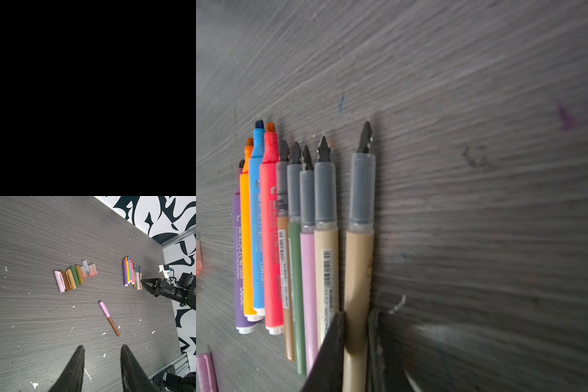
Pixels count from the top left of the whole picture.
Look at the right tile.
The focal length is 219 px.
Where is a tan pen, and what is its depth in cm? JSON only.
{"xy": [360, 265], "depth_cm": 9.3}
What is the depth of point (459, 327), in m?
0.074
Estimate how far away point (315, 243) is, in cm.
11.0
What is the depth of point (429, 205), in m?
0.081
